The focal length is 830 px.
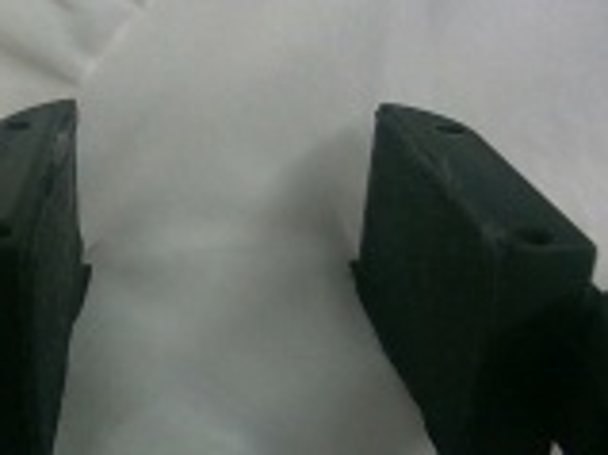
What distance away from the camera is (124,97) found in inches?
5.42

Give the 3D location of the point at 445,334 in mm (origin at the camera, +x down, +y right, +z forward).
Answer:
(11, 14, 89)

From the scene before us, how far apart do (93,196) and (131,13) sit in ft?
0.138

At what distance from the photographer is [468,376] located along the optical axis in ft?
0.273

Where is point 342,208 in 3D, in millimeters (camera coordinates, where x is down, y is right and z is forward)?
(-3, 6, 142)

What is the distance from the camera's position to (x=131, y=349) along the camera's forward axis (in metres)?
0.110

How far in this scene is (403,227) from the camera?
0.321 ft

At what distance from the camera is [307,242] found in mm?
135

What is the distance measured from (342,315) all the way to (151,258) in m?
0.029

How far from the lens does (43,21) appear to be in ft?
0.428

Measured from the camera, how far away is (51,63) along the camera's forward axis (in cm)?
13.3

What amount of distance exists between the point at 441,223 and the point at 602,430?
2.4cm

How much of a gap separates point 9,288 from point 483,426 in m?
0.047

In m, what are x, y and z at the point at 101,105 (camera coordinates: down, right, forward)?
(-0.021, -0.034, 0.136)

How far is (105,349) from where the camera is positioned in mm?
109

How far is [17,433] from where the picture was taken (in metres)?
0.081
